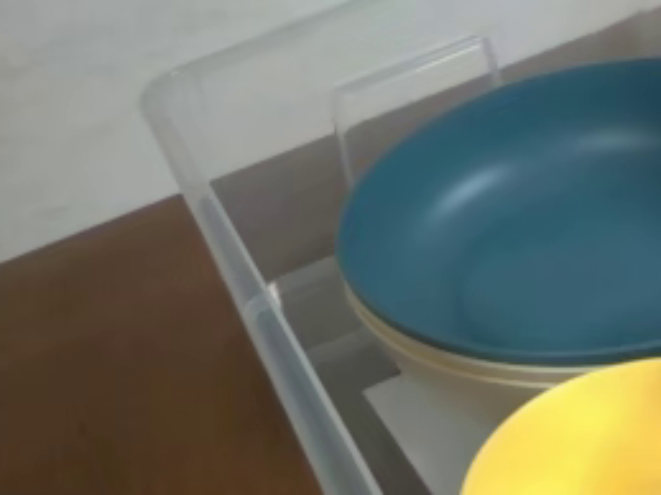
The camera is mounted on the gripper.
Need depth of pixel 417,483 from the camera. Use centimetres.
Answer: about 32.9 centimetres
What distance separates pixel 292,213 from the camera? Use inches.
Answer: about 17.8 inches
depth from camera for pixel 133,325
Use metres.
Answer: about 0.486 metres
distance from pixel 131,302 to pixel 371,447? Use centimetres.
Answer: about 21.9 centimetres
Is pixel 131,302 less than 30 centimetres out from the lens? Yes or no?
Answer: no
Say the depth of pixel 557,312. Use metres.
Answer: about 0.354 metres
